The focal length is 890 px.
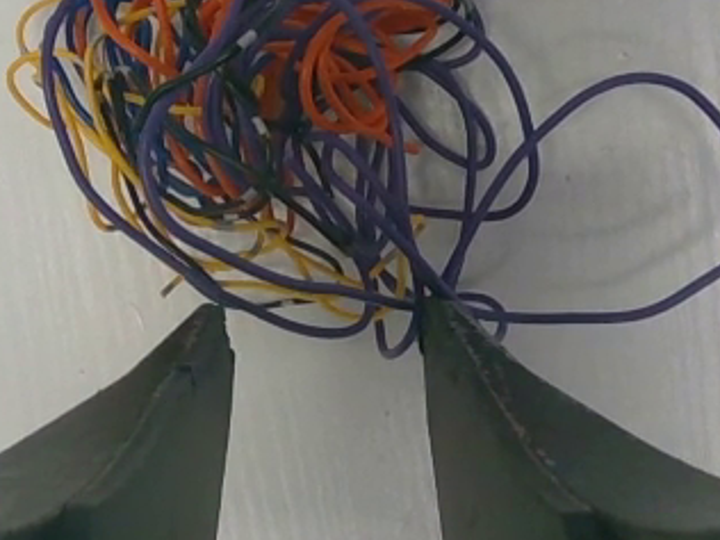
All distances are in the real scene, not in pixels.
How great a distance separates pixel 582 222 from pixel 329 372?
63 mm

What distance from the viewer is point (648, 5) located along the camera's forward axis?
6.60 inches

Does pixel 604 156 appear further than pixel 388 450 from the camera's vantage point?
No

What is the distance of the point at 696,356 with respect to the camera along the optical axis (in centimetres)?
17.6

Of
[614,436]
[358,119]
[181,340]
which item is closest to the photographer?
[614,436]

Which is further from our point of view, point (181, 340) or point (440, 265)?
point (440, 265)

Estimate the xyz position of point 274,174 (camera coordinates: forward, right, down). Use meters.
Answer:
(0.161, -0.016, -0.017)

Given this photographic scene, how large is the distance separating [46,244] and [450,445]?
130 millimetres

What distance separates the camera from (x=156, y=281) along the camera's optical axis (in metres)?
0.204

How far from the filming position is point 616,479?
0.256 feet

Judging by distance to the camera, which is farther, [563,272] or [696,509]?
[563,272]

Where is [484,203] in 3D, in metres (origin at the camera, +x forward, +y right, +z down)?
(0.181, 0.025, -0.014)

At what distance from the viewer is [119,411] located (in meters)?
0.098

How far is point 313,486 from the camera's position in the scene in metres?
0.201

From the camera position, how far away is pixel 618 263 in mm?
177

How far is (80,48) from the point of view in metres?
0.170

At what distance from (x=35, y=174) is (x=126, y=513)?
0.152 m

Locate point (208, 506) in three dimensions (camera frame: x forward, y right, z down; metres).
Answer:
(0.118, -0.020, 0.031)

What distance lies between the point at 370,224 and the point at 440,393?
0.051 m

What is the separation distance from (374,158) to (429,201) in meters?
0.021

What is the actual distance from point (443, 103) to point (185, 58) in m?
0.053

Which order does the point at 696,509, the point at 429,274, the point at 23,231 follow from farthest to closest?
1. the point at 23,231
2. the point at 429,274
3. the point at 696,509

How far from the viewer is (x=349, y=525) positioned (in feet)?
0.657
